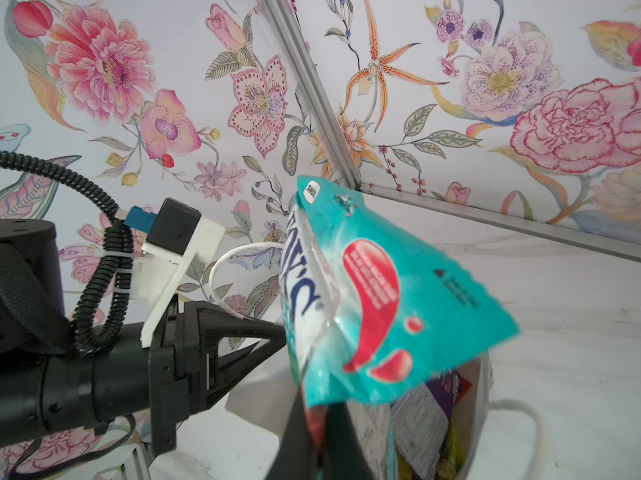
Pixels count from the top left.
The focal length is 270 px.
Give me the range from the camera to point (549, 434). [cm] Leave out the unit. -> 32.7
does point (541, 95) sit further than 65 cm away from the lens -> no
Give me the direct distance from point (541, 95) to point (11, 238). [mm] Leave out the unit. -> 538
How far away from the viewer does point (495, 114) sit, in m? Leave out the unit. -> 0.407
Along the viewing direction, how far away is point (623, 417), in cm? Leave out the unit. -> 31.1
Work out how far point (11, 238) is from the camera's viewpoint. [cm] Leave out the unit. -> 13.9
